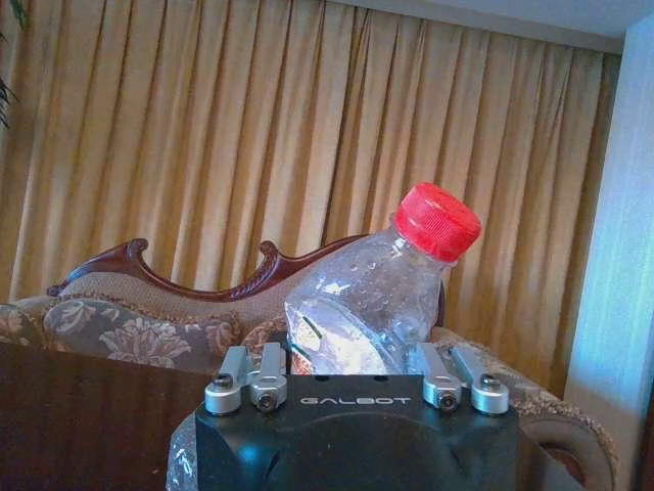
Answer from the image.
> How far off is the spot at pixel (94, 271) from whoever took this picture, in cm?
Roughly 170.9 cm.
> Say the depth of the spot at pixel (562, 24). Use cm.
The spot at pixel (562, 24) sits about 202.1 cm away.
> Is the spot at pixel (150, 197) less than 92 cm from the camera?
No
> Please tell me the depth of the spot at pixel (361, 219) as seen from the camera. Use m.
I'd estimate 2.334 m.
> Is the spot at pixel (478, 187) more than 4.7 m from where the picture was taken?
No
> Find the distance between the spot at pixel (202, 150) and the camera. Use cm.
Approximately 225.6 cm.
